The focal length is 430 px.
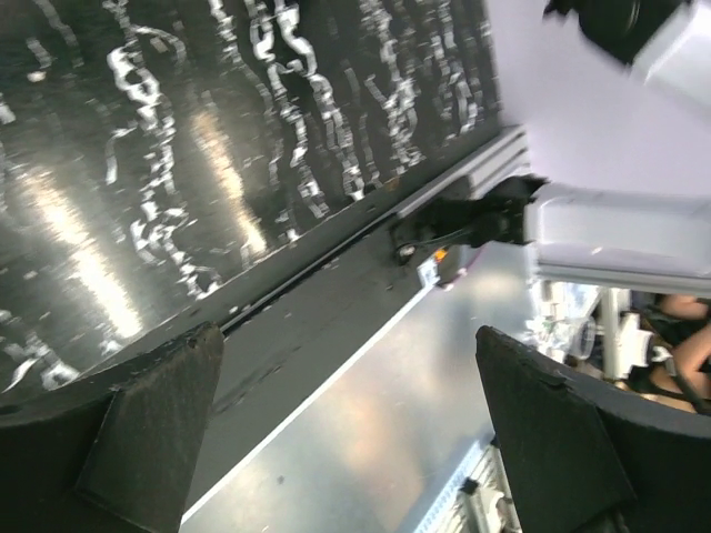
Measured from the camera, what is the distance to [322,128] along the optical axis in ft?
1.519

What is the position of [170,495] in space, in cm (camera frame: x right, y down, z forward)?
(-4.7, 5.7, 10.8)

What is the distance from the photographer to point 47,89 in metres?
0.291

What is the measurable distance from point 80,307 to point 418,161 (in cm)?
42.9

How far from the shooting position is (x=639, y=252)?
1.412ft

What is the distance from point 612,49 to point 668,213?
16.1cm

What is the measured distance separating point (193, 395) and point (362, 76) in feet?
1.503

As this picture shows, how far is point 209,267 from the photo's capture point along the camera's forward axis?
38.8 cm

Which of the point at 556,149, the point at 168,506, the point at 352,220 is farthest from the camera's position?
the point at 556,149

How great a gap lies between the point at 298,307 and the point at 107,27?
0.288m

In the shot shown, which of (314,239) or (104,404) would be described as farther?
(314,239)

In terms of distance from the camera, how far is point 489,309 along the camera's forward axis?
76.1cm

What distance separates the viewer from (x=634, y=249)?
43.2cm

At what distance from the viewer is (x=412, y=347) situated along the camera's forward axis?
612 mm

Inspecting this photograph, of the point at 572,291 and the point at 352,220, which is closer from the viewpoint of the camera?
the point at 352,220

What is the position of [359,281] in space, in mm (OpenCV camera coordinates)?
(3, 13, 521)

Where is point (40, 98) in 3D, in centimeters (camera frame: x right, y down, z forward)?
(-21.4, -11.6, 28.9)

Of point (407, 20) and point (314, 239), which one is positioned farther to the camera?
point (407, 20)

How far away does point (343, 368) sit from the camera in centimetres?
51.5

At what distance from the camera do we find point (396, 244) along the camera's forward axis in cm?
55.8

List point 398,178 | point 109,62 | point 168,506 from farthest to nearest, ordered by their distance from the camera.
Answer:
point 398,178 > point 109,62 > point 168,506

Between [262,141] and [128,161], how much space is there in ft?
0.410
